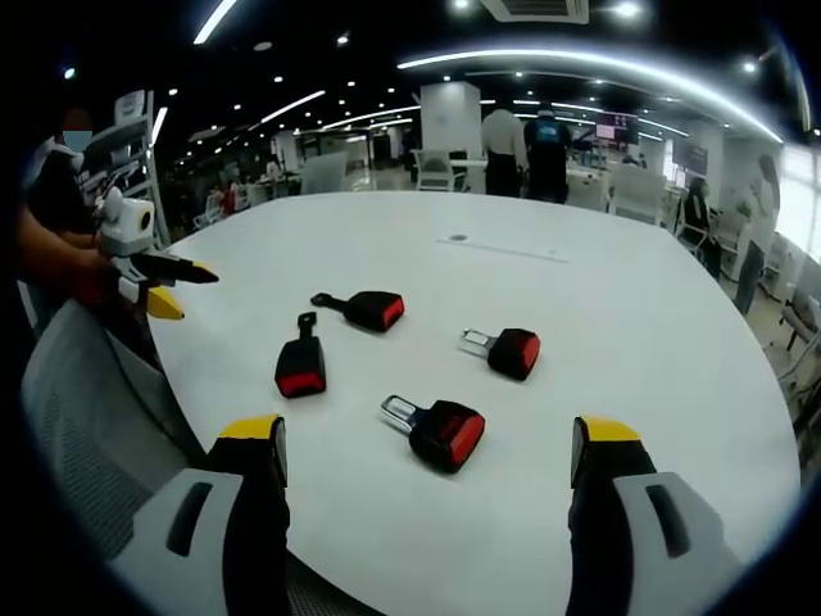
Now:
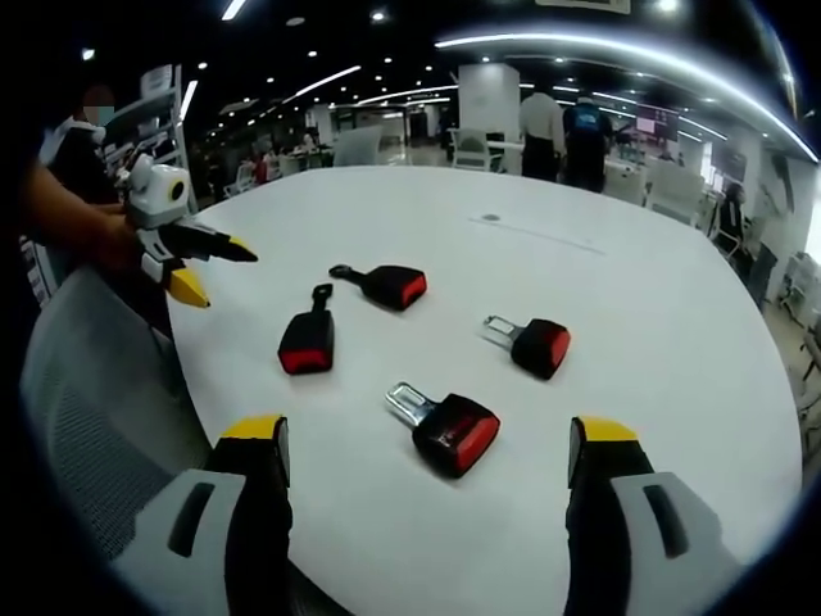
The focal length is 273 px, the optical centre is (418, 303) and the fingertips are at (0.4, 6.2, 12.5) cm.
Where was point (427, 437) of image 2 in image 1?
[422, 437]
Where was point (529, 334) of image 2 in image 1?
[502, 342]
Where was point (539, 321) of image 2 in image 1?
[510, 330]
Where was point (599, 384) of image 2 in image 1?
[573, 382]
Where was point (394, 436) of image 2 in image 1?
[390, 443]
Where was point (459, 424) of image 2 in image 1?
[450, 424]
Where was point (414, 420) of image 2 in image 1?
[408, 427]
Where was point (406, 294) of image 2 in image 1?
[386, 317]
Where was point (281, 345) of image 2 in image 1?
[276, 372]
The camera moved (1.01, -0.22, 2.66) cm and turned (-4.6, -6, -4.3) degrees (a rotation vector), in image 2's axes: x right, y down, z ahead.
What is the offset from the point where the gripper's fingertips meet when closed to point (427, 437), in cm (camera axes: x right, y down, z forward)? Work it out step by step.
Match in image 1: (422, 437)
Lens distortion: too large to triangulate
Depth by eye ≈ 16.7 cm
Right of the camera ≈ 0.6 cm
Down from the camera ≈ 9.0 cm
From the fingertips = (right, down, depth) − fingertips = (0.6, 9.0, 16.7) − (0.4, 6.2, 12.5) = (0.2, 2.8, 4.2) cm
Would the fingertips close on that exact spot? no
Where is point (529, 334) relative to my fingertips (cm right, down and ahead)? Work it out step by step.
Match in image 1: (502, 342)
Lens distortion: small
Corrected for the turn = (502, 342) rotated by (4.6, 6, 4.3) degrees = (531, 328)
Parallax in y = 328 − 334 = -6 px, too small to triangulate
Depth by eye ≈ 24.3 cm
Right of the camera ≈ 10.5 cm
Down from the camera ≈ 2.9 cm
From the fingertips = (right, down, depth) − fingertips = (10.5, 2.9, 24.3) − (0.4, 6.2, 12.5) = (10.1, -3.3, 11.8) cm
Would the fingertips close on that exact spot? no
